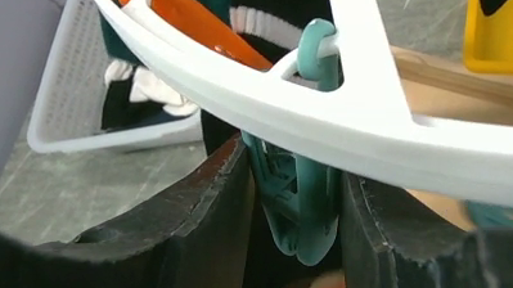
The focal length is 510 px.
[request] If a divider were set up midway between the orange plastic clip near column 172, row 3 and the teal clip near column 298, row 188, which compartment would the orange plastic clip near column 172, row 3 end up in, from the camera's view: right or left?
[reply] Left.
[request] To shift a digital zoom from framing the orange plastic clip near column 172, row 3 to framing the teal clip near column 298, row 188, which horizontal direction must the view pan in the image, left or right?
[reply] Right.
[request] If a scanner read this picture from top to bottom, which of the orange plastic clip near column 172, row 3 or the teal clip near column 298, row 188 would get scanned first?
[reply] The orange plastic clip.
